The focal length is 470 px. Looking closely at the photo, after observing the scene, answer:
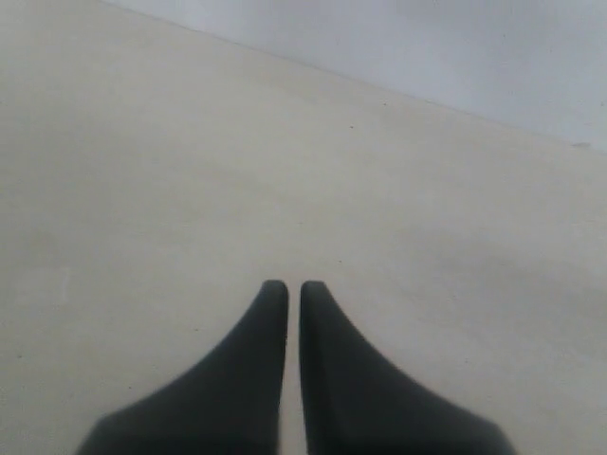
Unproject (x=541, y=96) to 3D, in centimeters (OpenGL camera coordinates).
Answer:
(30.8, 14.2, -60.7)

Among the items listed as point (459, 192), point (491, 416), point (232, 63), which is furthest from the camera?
point (232, 63)

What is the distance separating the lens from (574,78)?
0.586 meters

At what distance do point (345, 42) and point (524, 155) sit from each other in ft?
0.868

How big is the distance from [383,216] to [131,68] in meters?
0.317

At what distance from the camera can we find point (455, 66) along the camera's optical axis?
60.3 centimetres

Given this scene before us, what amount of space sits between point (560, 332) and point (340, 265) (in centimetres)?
17.3

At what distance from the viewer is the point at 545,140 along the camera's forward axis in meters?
0.624

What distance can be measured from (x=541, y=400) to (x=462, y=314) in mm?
72

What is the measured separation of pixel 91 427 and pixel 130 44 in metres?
0.450

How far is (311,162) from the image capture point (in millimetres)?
453

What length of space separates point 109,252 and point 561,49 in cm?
55.4

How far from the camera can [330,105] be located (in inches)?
21.90

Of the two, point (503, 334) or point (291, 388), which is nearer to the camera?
point (291, 388)

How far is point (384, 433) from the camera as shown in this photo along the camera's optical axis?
0.052 metres

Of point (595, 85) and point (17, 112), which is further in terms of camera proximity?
point (595, 85)

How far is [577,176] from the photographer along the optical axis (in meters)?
0.565

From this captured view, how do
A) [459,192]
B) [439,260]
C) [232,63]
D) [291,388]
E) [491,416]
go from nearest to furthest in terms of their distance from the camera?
1. [291,388]
2. [491,416]
3. [439,260]
4. [459,192]
5. [232,63]

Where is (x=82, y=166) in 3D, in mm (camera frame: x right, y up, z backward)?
(-173, 32, -371)

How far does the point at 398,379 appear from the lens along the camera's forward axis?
73 millimetres

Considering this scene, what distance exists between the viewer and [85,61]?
49.7cm

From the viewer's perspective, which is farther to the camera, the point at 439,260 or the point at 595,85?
the point at 595,85

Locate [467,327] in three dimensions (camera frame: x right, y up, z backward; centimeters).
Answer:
(11.9, -8.7, -33.9)
